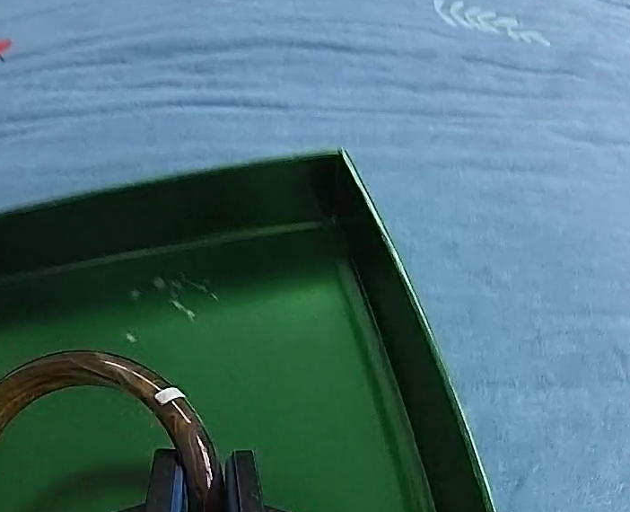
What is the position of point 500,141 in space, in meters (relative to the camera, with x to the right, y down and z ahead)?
(0.097, -0.060, 0.271)

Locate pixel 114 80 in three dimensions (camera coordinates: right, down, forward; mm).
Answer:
(-116, -109, 308)

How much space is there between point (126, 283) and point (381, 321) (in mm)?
91

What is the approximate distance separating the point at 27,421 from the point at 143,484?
1.82 inches

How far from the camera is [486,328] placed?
187 mm

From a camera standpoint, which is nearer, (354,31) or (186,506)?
(186,506)

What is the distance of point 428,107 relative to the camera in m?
0.292

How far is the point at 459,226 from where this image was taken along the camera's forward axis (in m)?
0.223

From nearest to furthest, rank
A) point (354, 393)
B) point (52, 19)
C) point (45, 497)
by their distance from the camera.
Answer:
point (45, 497) → point (354, 393) → point (52, 19)

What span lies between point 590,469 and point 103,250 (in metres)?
0.185

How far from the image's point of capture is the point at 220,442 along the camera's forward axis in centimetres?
15.2

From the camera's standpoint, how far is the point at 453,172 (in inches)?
9.79

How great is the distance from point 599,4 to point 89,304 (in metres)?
0.560

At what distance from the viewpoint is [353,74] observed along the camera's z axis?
314 millimetres

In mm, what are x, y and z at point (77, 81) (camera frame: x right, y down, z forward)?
(-142, -113, 311)

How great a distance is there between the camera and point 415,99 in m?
0.296

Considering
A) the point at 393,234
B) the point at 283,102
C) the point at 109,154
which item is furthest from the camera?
the point at 283,102

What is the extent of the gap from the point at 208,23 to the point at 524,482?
13.57 inches

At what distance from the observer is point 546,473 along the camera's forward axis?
0.149 m

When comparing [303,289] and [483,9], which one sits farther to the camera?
[483,9]

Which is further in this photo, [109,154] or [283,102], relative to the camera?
[283,102]

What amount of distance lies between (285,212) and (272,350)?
55 millimetres

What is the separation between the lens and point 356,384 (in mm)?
167
